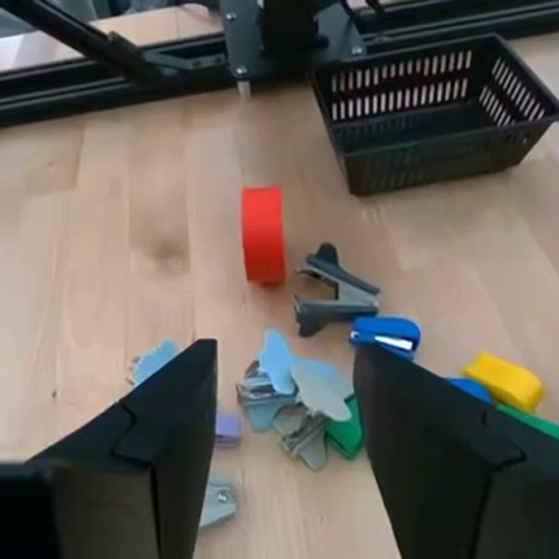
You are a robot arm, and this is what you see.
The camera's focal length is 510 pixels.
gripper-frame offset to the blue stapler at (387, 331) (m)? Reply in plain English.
Using the gripper's own axes, the move from the fingertips to the blue stapler at (387, 331) is 0.071m to the right, 0.075m down and 0.167m forward.
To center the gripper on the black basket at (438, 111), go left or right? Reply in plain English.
To grasp the black basket at (438, 111), the jaws have to slide right.
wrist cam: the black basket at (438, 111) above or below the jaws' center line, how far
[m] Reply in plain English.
Viewed through the wrist-mounted camera, the black basket at (438, 111) is displaced vertically from the gripper's boresight by 0.040m up.
